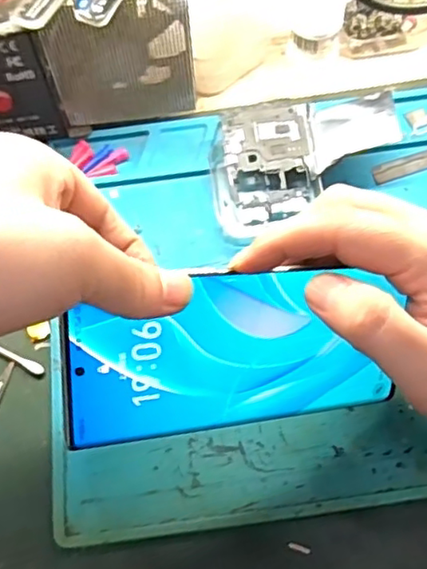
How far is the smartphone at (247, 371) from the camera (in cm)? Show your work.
Edges: (68, 429), (389, 380)
Actual size across the view ≈ 13.8 cm
Apparent size = sqrt((389 - 68)^2 + (429 - 380)^2) = 325 px
Focal length ≈ 600 px
Distance = focal length * actual size / apparent size = 600 * 13.8 / 325 = 25.5 cm
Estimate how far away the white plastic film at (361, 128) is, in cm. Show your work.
Edges: (312, 140), (400, 125)
Actual size across the view ≈ 5.1 cm
Apparent size = sqrt((400 - 312)^2 + (140 - 125)^2) = 89 px
Distance = focal length * actual size / apparent size = 600 * 5.1 / 89 = 34.4 cm
